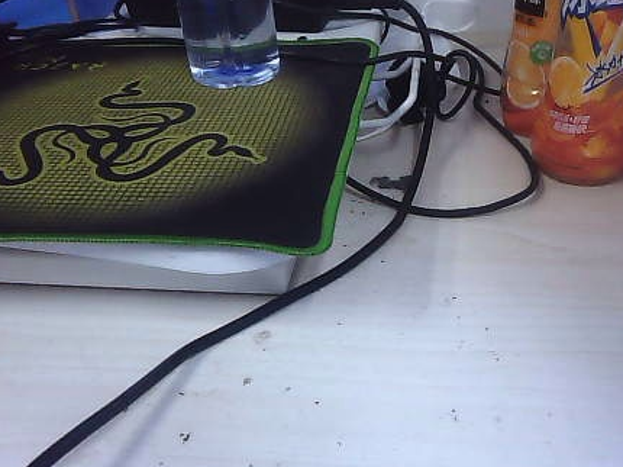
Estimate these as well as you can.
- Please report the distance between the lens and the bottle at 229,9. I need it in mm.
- 393 millimetres
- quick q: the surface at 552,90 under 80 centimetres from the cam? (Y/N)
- Y
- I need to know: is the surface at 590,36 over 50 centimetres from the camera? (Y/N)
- N
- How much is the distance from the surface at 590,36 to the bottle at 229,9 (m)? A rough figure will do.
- 0.21 metres
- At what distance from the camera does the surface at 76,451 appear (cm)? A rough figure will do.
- 28 centimetres
